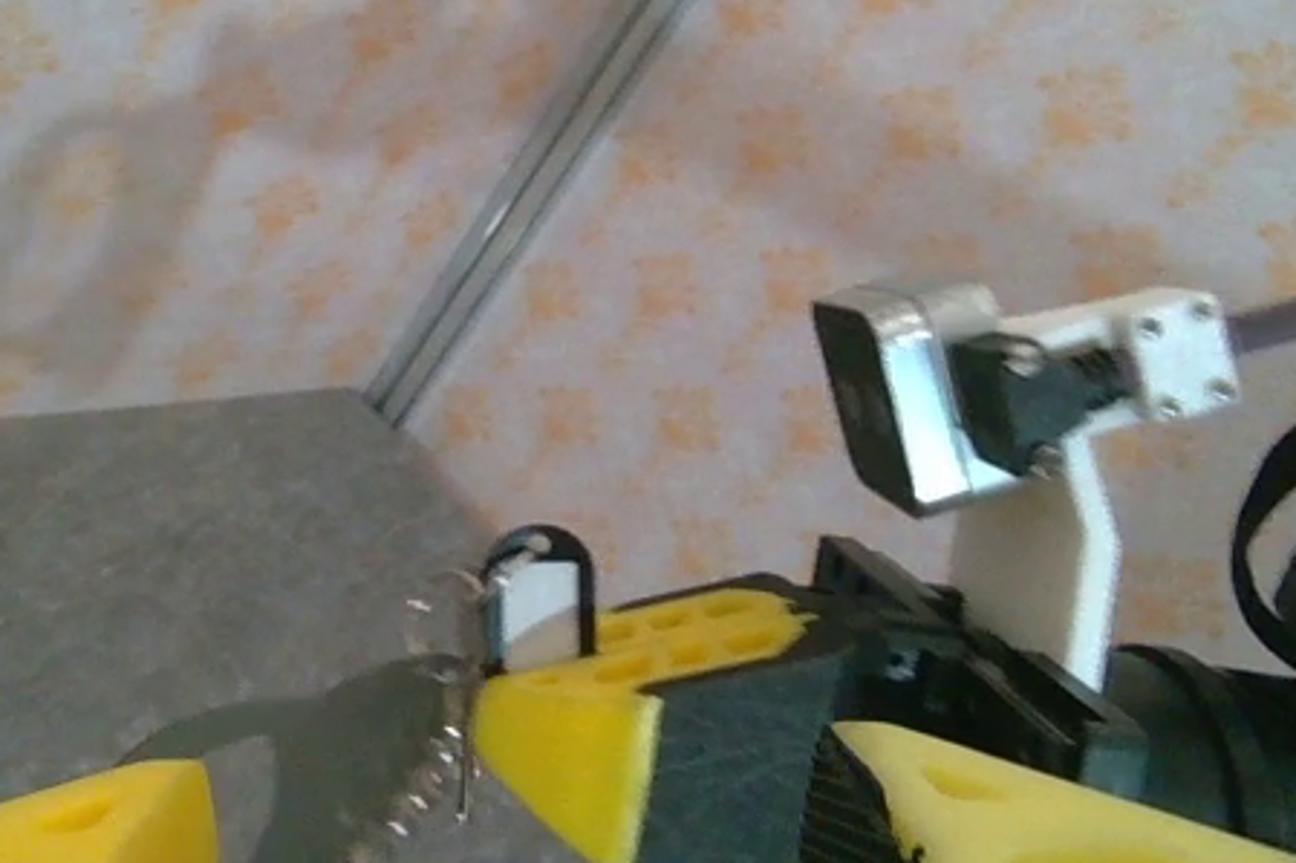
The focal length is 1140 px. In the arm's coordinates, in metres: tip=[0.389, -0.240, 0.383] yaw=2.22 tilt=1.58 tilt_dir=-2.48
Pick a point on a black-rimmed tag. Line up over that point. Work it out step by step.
Black-rimmed tag: at (535, 596)
Going straight down, the gripper lands: below the picture
Offset right in the picture ~ 0.035 m
Offset up in the picture ~ 0.107 m
Picture right, in the arm's axes = (cos(yaw), sin(yaw)) = (cos(2.22), sin(2.22)) = (-0.605, 0.797)
Picture up, in the arm's axes = (-sin(yaw), cos(yaw)) = (-0.797, -0.605)
Move = offset right * picture right + offset up * picture up = 0.035 * (-0.605, 0.797) + 0.107 * (-0.797, -0.605) = (-0.106, -0.037) m
Goal = tip + move = (0.389, -0.240) + (-0.106, -0.037) = (0.283, -0.277) m
Distance to move = sqrt((-0.106)**2 + (-0.037)**2) = 0.112 m
Lined up before the move (within 0.02 m)? 0.112 >= 0.02, so no
